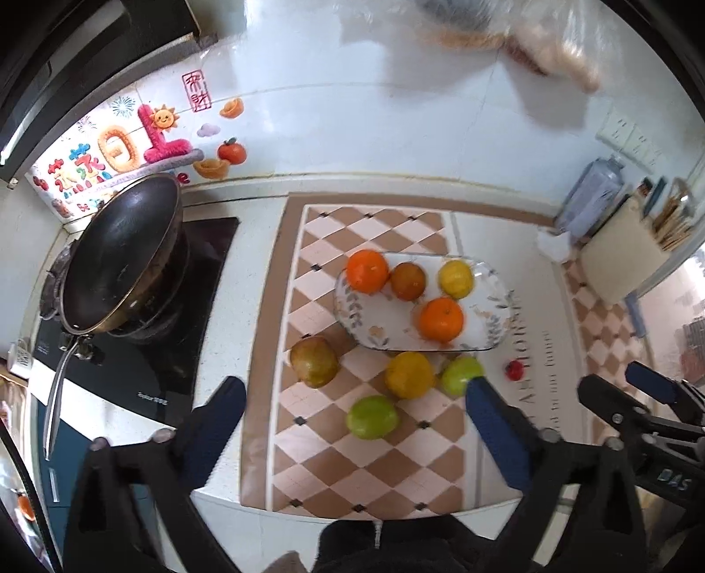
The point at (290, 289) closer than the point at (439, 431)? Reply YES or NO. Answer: NO
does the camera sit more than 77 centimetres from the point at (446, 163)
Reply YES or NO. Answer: NO
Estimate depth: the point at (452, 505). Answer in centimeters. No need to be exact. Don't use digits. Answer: Twenty-seven centimetres
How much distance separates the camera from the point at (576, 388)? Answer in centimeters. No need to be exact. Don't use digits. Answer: Thirty-four centimetres
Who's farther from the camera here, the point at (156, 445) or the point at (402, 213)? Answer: The point at (402, 213)
